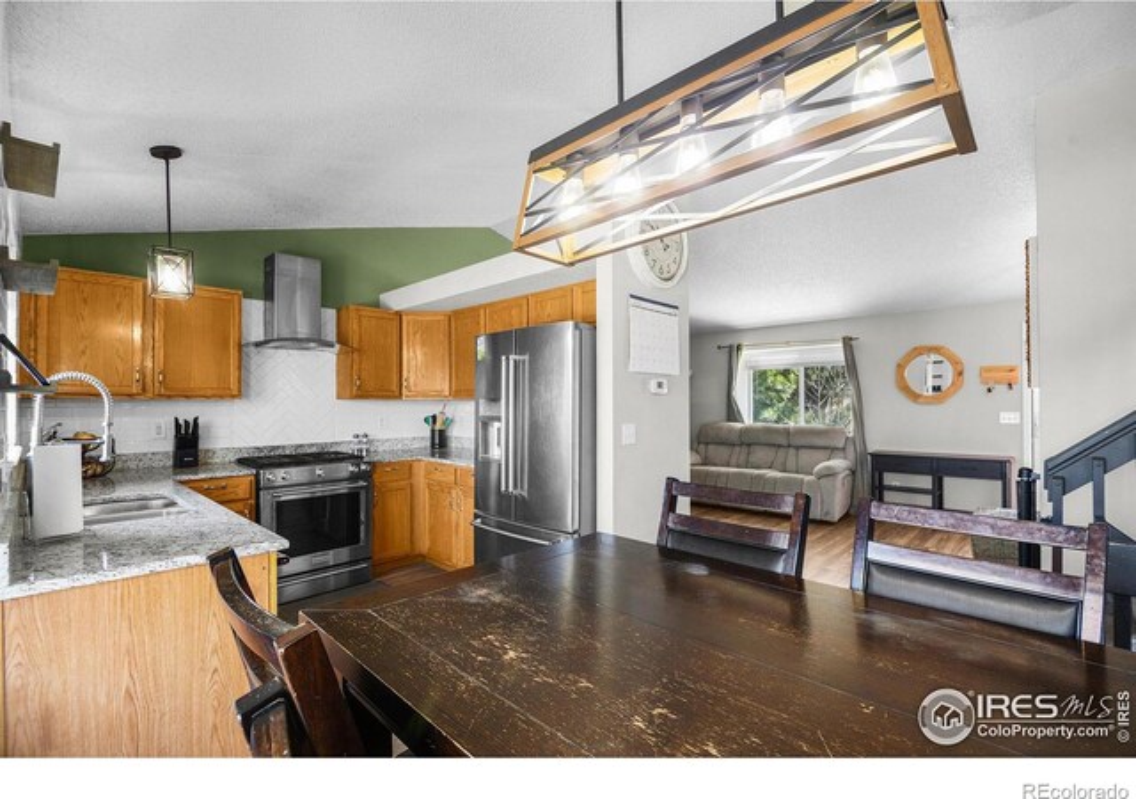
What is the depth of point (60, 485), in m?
1.662
